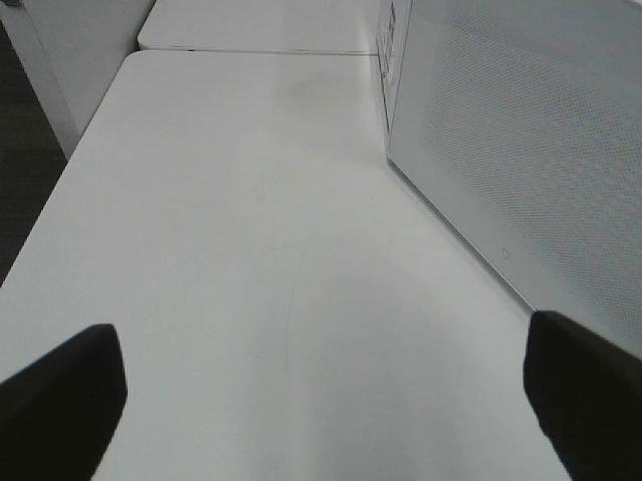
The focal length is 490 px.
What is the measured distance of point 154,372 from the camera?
1.270 feet

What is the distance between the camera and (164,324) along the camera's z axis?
41.4cm

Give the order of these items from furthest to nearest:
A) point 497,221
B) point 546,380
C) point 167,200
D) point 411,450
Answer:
point 167,200 > point 497,221 > point 411,450 > point 546,380

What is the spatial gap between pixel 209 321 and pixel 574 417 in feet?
1.136

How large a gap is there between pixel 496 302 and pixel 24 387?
40.0 centimetres

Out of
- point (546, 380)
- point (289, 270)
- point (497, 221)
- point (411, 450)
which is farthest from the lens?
point (289, 270)

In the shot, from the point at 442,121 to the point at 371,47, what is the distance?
1.071ft

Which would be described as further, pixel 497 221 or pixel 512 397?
pixel 497 221

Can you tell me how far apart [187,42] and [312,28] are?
0.622 ft

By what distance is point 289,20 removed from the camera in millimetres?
768

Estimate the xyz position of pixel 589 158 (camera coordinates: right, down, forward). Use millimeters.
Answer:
(170, -52, 315)

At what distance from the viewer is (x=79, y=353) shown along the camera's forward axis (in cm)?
10.2

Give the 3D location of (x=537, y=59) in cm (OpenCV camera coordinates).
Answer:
(14.2, -11.9, 32.4)

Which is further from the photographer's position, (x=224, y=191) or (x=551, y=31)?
(x=224, y=191)

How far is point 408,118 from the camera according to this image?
488 millimetres

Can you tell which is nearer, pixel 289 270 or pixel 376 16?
pixel 289 270

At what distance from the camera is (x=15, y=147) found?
1676 mm

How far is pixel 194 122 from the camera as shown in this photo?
1.951 ft

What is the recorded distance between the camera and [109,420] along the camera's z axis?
114 mm

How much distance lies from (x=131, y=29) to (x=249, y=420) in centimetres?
59.6

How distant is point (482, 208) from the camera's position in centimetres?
43.2

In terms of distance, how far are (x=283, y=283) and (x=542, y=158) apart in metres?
0.231

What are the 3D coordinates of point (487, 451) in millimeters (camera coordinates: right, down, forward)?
(115, 145, 353)
